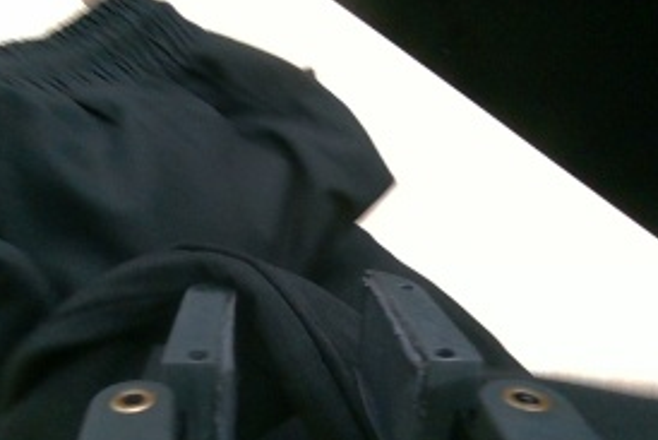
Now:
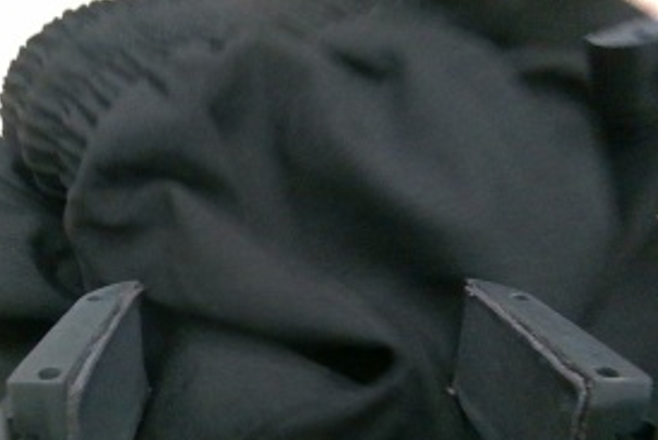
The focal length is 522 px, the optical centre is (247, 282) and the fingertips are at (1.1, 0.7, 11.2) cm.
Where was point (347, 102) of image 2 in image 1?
[74, 134]
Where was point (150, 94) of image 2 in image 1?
out of view
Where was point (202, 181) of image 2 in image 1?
out of view
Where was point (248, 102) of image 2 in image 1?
out of view
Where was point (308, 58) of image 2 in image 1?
[51, 104]
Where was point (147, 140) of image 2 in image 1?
out of view
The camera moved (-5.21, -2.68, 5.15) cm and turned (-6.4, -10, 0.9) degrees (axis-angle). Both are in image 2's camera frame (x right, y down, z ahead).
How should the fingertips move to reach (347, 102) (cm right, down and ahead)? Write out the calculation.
Same point in image 1: (74, 134)
Lens distortion: small
Without the rotation = (74, 134) rotated by (6.4, 10, -0.9) degrees = (163, 78)
Parallax in x = 163 - 347 = -184 px
Pixels from centre = 163 - 247 = -84 px
Depth = (focal length * move right - pixels from centre * move ahead) / parallax = (522 * (-5.21) - (-84) * 5.15) / (-184) = (-2719.62 - (-432.6)) / (-184) = -2287.02 / (-184) = 12.4 cm
Right of the camera = (x - centre x) * depth / focal length = (347 - 247) * 12.4 / 522 = 2.4 cm
Down from the camera = (y - centre y) * depth / focal length = (102 - 282) * 12.4 / 522 = -4.3 cm
Offset = (right, down, depth) - fingertips = (2.4, -4.3, 12.4) - (1.1, 0.7, 11.2) = (1.3, -5.0, 1.2) cm
Would closing now pinch that exact spot? no
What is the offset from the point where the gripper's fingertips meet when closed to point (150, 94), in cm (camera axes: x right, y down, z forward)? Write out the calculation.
Same point in image 1: out of view, so can't triangulate
Estimated depth ~ 10.8 cm
Right of the camera = (x - centre x) * depth / focal length = (150 - 247) * 10.8 / 522 = -2.0 cm
Down from the camera = (y - centre y) * depth / focal length = (94 - 282) * 10.8 / 522 = -3.9 cm
Offset = (right, down, depth) - fingertips = (-2.0, -3.9, 10.8) - (1.1, 0.7, 11.2) = (-3.1, -4.6, -0.4) cm
Would closing now pinch that exact spot? no
